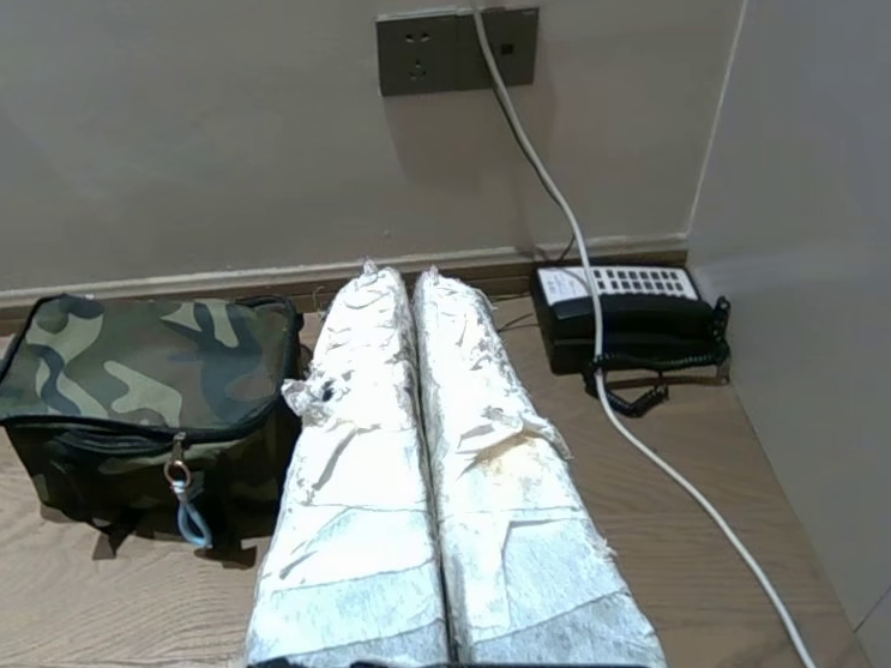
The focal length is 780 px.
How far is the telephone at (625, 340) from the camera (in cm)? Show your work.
Real size: about 21.6 cm
Edges: (543, 342), (724, 338)
Size in pixels = sqrt((724 - 543)^2 + (342 - 338)^2) = 181 px
Distance = focal length * real size / size in pixels = 780 * 21.6 / 181 = 93.1 cm
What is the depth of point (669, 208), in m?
1.012
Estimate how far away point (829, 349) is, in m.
0.737
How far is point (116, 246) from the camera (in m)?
1.043
